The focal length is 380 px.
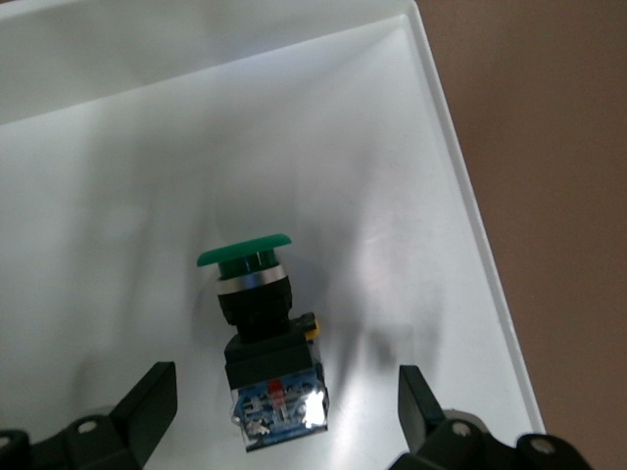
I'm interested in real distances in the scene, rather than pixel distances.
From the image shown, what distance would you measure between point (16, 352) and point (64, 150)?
97 millimetres

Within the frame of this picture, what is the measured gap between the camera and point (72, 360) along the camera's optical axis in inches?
6.81

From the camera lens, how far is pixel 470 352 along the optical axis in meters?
0.17

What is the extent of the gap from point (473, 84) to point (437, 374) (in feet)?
0.54

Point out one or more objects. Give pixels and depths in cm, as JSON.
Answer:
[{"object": "green button", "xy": [257, 311], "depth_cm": 14.7}, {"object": "drawer floor", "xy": [411, 176], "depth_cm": 17.8}]

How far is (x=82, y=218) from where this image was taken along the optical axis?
177mm

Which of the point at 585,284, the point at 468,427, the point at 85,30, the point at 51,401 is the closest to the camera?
the point at 468,427

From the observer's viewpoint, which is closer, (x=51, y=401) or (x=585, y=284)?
(x=51, y=401)

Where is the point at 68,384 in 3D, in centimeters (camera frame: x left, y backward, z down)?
(11.4, -17.2, 6.8)

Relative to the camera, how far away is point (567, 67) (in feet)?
0.74

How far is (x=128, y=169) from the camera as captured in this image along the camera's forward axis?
178 mm

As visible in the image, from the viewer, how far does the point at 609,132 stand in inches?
8.75

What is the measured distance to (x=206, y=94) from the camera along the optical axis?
0.587 ft

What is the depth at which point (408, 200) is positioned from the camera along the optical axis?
178mm

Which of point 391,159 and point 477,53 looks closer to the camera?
point 391,159

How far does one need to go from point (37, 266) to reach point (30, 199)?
0.03 m

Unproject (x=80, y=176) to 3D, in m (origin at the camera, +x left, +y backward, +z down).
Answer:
(0.111, -0.178, -0.028)

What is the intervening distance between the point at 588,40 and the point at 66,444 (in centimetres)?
31.4
